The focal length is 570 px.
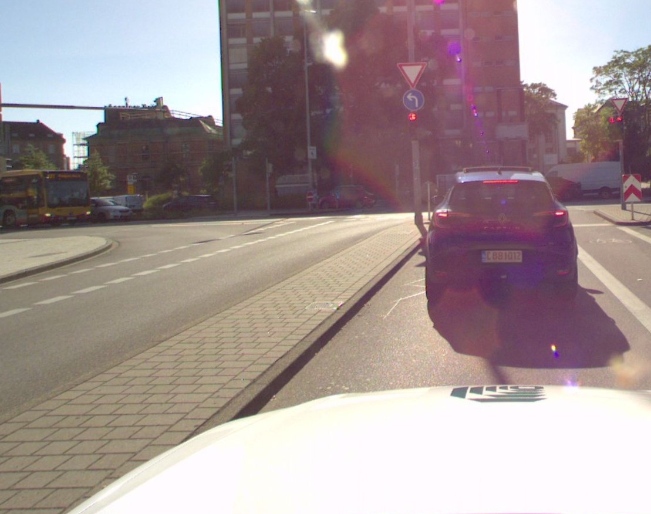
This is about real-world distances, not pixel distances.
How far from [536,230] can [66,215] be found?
32812 mm

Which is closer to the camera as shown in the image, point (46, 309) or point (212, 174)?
point (46, 309)

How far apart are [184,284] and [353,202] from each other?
30900mm

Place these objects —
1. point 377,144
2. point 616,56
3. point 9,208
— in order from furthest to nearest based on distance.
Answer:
point 616,56 → point 377,144 → point 9,208

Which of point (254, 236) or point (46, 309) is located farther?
point (254, 236)

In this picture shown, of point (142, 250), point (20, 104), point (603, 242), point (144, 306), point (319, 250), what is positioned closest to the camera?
point (144, 306)

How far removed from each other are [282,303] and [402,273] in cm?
260

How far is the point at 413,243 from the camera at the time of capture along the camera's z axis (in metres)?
11.5

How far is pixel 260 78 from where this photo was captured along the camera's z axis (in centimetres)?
5564

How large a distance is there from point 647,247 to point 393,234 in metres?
5.72

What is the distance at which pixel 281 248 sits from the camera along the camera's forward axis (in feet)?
44.6

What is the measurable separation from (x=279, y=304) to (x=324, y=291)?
2.37 ft

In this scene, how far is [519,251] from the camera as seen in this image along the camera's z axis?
20.1 feet

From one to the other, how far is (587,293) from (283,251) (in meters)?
7.87

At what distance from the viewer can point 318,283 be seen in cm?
789

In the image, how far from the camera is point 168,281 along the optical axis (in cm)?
1028

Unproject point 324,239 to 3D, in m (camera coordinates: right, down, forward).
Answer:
(0.11, -0.45, 14.79)

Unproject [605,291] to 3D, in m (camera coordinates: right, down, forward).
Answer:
(3.40, 0.48, 6.49)

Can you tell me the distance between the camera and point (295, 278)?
329 inches

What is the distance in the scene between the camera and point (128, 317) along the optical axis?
25.3ft

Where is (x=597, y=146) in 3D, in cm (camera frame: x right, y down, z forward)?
(3688, -1432, 7080)

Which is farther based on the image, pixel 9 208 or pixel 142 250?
pixel 9 208

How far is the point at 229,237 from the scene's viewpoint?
18.2 meters
